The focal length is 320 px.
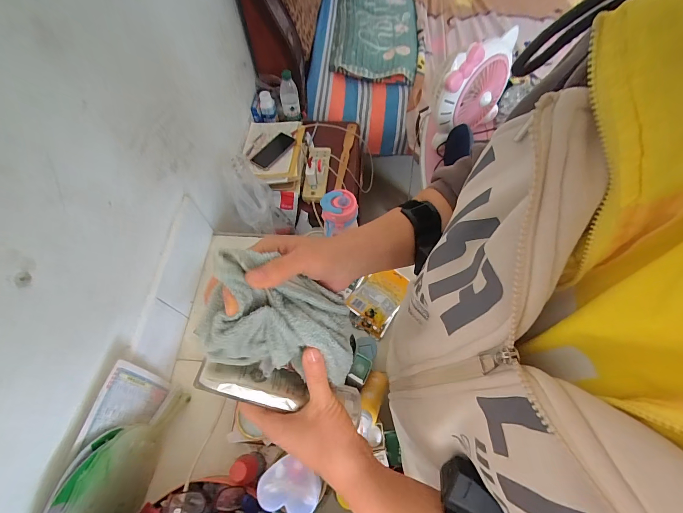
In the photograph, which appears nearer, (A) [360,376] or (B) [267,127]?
(A) [360,376]

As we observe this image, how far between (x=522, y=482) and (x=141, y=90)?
759 millimetres

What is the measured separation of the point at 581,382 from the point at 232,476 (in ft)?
1.865

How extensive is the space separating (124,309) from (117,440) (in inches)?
8.31

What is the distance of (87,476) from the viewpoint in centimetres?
46.4

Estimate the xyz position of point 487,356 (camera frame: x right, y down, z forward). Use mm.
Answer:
(92, 63, 202)

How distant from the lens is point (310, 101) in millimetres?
1288

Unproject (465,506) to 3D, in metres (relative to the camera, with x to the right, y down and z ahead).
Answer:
(0.096, 0.193, 0.247)

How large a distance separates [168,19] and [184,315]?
0.711 meters

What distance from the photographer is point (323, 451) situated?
281 millimetres

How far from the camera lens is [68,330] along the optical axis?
482mm

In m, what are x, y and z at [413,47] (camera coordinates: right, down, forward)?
(0.302, -0.874, 1.342)

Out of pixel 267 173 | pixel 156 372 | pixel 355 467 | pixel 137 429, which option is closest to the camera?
pixel 355 467

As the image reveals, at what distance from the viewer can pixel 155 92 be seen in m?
0.625

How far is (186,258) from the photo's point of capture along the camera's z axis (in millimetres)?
750

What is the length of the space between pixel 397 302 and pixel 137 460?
0.586 m

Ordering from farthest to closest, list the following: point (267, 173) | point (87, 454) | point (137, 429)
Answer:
point (267, 173) > point (137, 429) > point (87, 454)

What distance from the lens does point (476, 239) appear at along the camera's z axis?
22.9 cm

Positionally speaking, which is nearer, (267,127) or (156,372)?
(156,372)

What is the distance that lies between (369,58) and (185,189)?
3.261 feet

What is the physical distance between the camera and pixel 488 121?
94.5 centimetres

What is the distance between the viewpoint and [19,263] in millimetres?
398
